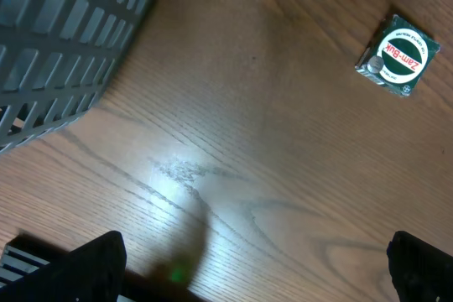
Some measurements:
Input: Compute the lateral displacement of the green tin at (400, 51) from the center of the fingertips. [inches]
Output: 6.1 inches to the right
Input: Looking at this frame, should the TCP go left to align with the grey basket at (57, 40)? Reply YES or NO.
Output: YES
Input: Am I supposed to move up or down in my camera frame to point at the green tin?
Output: up
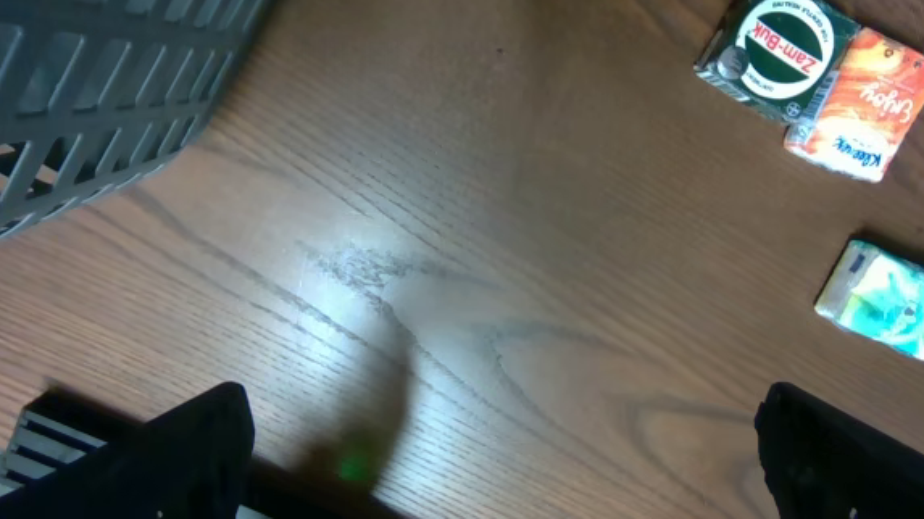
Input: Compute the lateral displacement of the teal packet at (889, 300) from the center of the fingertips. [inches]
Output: 9.4 inches to the right
